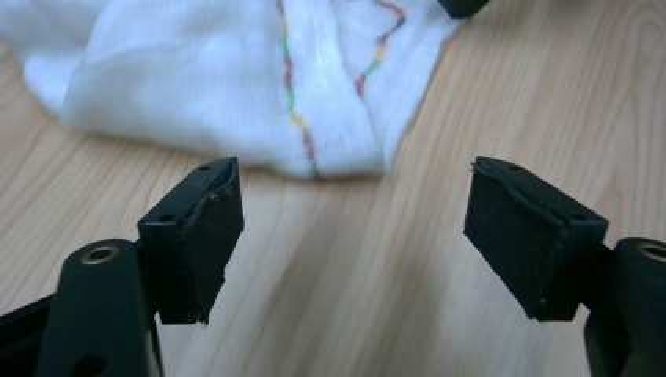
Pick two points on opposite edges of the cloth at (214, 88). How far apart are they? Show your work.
True size ~ 18.4 cm
Endpoints: (32, 88), (424, 88)
Size in the image = 424 - 32 = 392 px
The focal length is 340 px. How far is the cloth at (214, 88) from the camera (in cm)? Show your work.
Depth = focal length * true size / size in the image = 340 * 18.4 / 392 = 16.0 cm
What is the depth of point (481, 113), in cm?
15.2
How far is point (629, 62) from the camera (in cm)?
16.4
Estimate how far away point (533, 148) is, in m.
0.143
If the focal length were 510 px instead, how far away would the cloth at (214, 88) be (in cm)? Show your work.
Depth = focal length * true size / size in the image = 510 * 18.4 / 392 = 23.9 cm
